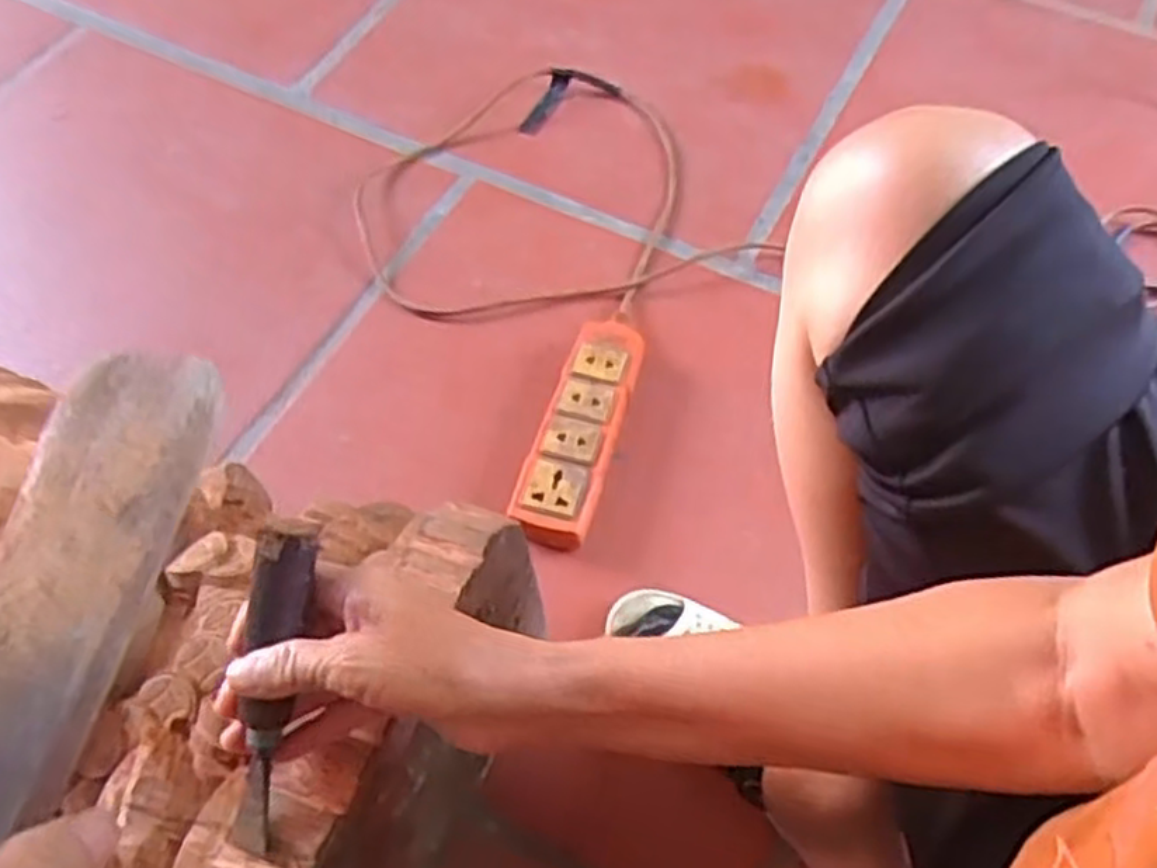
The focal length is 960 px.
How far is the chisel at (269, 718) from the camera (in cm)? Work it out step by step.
Edges: (291, 522), (243, 848)
Physical size ≈ 14.4 cm
Size in pixels = √((291 − 243)² + (848 − 522)²) = 330 px
Distance = focal length × physical size ÷ size in pixels = 960 × 14.4 ÷ 330 = 41.9 cm
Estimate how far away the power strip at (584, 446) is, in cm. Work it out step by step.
Edges: (617, 313), (541, 545)
Physical size ≈ 19.9 cm
Size in pixels = √((617 − 541)² + (545 − 313)²) = 244 px
Distance = focal length × physical size ÷ size in pixels = 960 × 19.9 ÷ 244 = 78.3 cm
